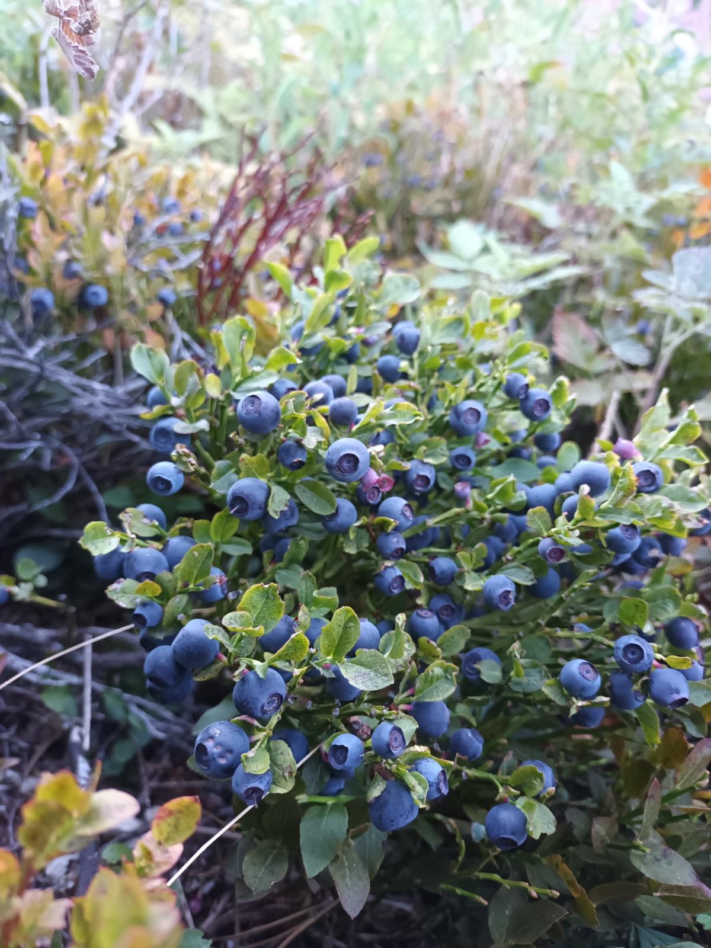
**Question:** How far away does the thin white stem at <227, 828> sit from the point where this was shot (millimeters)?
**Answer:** 142 mm.

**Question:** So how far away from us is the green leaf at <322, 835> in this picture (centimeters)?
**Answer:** 14.3 cm.

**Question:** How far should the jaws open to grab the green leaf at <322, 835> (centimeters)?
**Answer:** 0.7 cm.

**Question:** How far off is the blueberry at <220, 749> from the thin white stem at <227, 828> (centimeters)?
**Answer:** 2.0 cm.

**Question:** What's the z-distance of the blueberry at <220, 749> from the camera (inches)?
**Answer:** 5.1 in.

